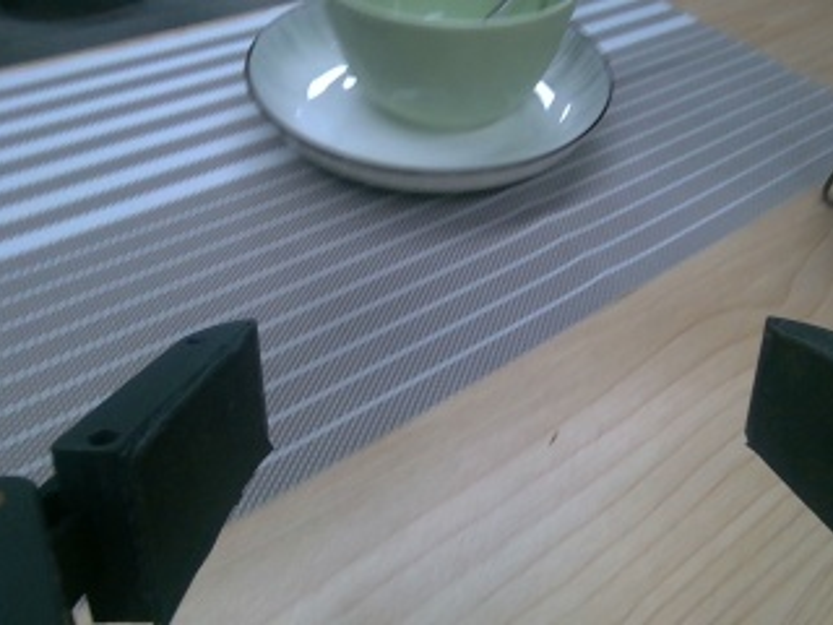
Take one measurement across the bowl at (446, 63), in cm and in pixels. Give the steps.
True size: about 8.9 cm
Edges: (350, 65), (547, 65)
Size in pixels = 547 - 350 = 197 px
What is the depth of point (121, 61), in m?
0.326
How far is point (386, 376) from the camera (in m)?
0.205
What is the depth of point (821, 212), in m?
0.273
